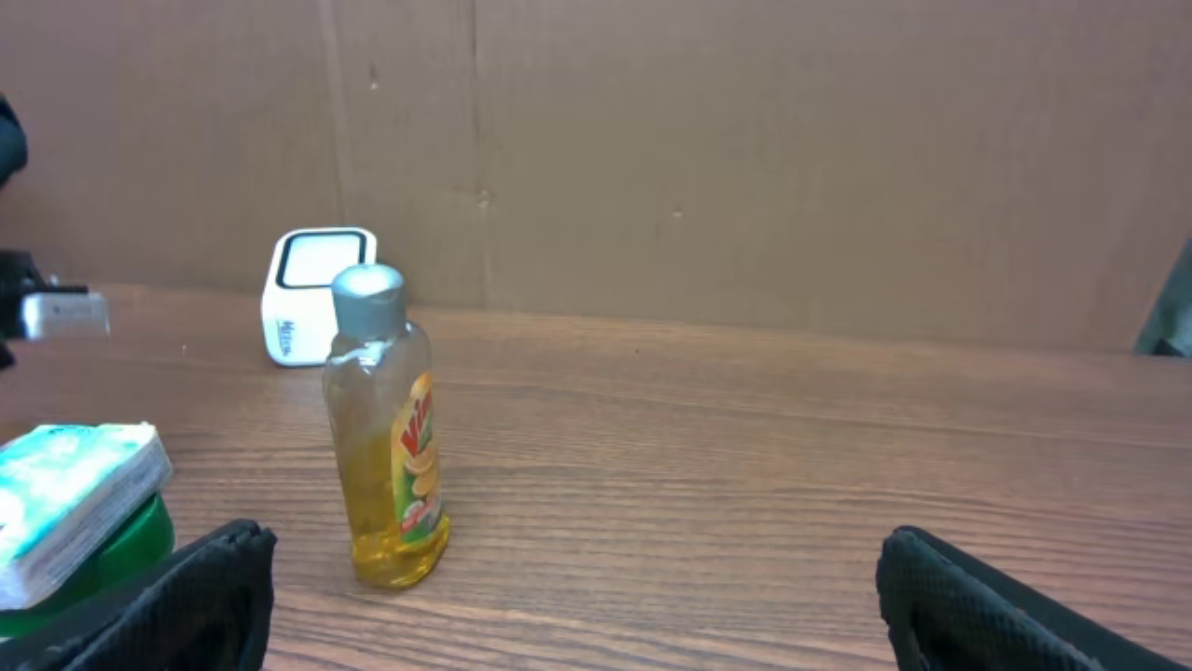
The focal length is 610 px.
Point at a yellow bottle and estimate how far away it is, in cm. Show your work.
Pixel: (388, 438)
Opposite edges: (331, 432), (433, 420)
Size in the image = sqrt((433 - 331)^2 + (432 - 420)^2) = 103 px
True size: about 4.8 cm
Distance = focal length * true size / size in the image = 610 * 4.8 / 103 = 28.4 cm
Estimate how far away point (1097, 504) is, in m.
0.393
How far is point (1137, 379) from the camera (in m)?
0.556
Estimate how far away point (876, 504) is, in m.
0.386
